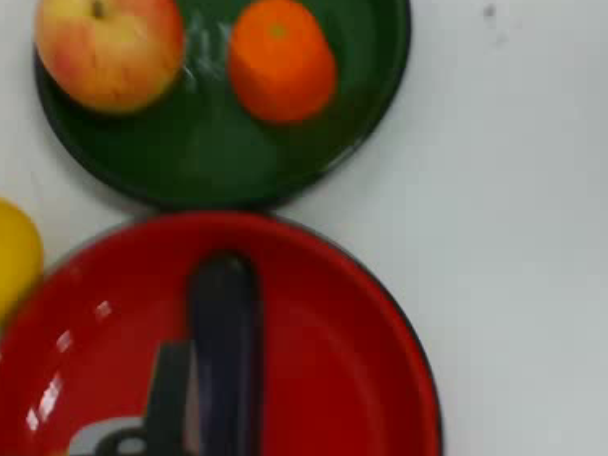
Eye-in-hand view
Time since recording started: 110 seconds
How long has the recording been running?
The recording has been running for 110 seconds.
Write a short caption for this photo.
Two colorful dishes holding produce sit on a white surface, seen from above.
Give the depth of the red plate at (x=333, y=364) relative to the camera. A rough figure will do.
approx. 0.52 m
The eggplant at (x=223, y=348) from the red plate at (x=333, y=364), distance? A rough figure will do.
approx. 0.07 m
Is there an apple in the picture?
Yes, there is.
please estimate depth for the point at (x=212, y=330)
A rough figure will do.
approx. 0.49 m
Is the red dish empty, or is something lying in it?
It is not empty; a long, dark object is lying in it.
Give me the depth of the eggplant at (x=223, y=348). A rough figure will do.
approx. 0.48 m
